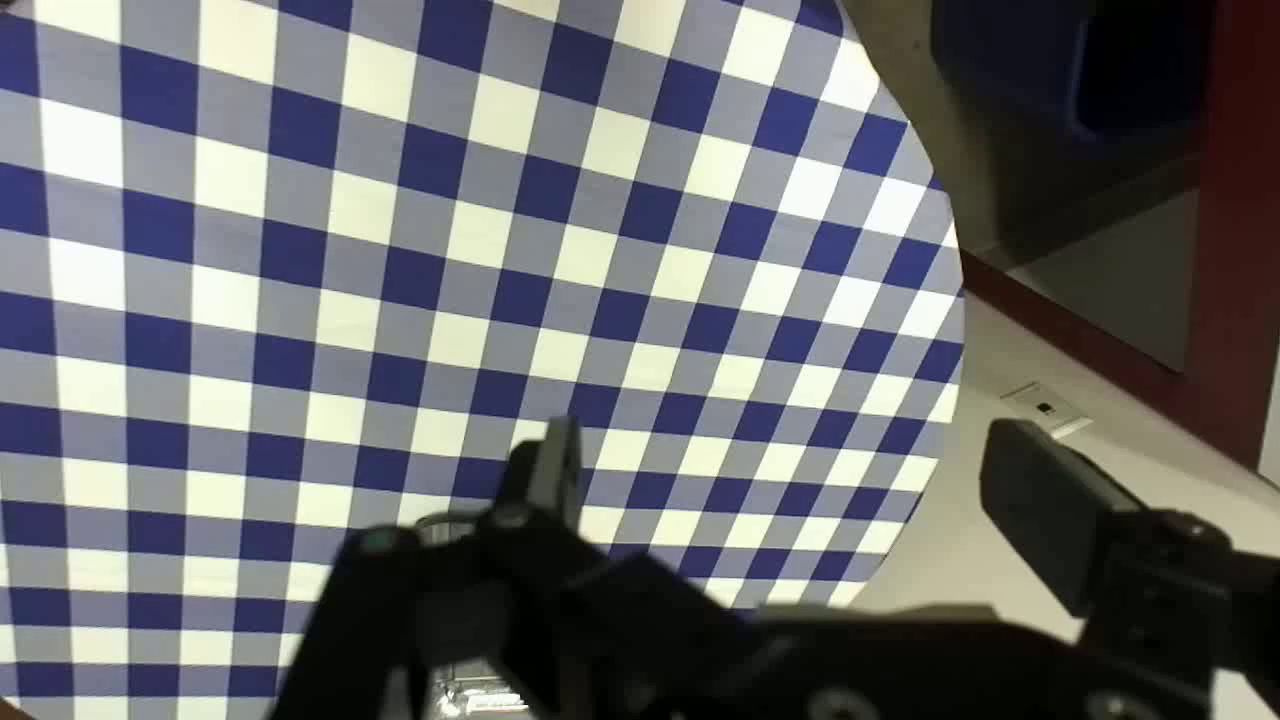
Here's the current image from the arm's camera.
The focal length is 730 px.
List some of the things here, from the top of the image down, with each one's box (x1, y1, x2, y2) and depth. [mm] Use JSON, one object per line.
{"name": "blue checkered tablecloth", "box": [0, 0, 962, 720], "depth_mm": 510}
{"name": "dark blue bin", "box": [932, 0, 1214, 140], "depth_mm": 1066}
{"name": "white wall outlet", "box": [1002, 382, 1092, 439], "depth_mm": 1185}

